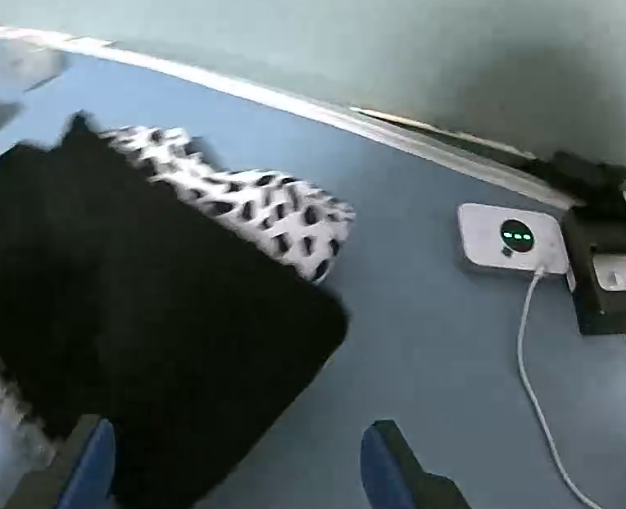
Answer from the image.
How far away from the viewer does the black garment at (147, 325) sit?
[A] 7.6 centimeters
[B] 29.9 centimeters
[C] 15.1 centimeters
[B]
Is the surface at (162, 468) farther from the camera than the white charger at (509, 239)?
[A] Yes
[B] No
[B]
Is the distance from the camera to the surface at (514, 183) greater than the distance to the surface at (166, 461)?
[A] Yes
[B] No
[A]
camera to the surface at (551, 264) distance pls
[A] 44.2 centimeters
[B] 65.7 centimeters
[A]
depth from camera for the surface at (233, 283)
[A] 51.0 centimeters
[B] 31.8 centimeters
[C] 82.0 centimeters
[B]
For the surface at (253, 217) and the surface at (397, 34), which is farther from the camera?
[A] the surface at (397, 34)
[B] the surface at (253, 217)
[A]
